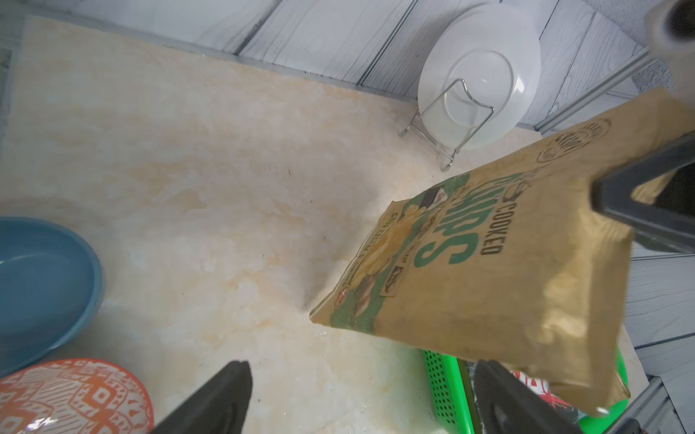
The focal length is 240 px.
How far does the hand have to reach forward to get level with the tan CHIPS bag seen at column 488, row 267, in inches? 1.6 in
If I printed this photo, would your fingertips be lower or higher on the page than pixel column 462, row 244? lower
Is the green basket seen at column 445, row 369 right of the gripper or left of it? right
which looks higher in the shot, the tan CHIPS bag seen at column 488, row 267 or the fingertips the tan CHIPS bag seen at column 488, row 267
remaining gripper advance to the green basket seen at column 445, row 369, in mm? 112 mm
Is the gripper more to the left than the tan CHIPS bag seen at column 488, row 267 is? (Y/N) Y
